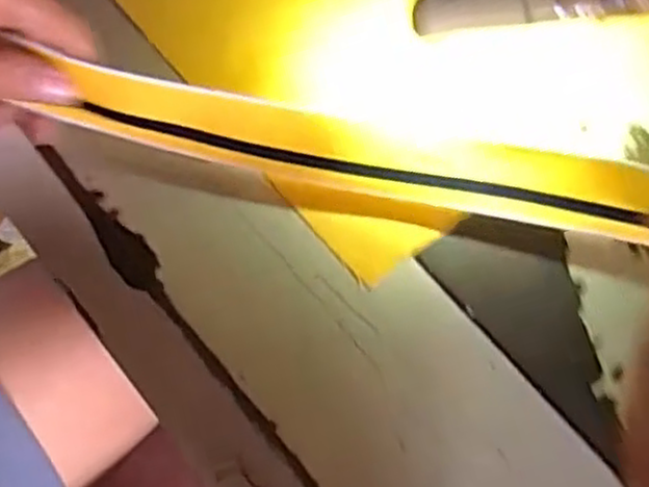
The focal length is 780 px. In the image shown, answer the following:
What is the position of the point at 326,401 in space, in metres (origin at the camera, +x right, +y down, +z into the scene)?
(0.001, 0.063, 0.314)

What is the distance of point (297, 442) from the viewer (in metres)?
0.309

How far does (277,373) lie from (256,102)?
0.109 metres

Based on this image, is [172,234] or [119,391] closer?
[172,234]

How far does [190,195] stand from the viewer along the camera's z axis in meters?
0.343

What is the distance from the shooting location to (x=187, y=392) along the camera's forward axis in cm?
32.8

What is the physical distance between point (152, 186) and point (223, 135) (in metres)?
0.044

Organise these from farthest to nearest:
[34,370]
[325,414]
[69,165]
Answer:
[34,370], [69,165], [325,414]

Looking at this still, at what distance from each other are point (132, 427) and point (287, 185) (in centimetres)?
21.5

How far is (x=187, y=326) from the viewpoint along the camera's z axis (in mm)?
322

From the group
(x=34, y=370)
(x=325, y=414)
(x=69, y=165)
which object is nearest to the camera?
(x=325, y=414)

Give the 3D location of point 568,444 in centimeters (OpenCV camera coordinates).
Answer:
(9.6, 8.0, 31.2)

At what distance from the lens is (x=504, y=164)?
316mm

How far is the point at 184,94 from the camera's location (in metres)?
0.314

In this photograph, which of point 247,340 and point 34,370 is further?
point 34,370

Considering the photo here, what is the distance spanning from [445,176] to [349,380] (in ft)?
0.301

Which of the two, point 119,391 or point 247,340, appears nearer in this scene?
point 247,340

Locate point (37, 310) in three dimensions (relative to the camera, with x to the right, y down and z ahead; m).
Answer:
(-0.164, 0.038, 0.447)

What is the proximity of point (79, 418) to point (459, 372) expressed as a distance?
0.793ft

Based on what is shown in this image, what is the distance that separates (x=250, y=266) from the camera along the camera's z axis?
0.334m

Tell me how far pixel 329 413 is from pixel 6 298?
0.238 meters

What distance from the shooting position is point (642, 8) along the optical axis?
0.845 feet

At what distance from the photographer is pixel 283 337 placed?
32.4 centimetres
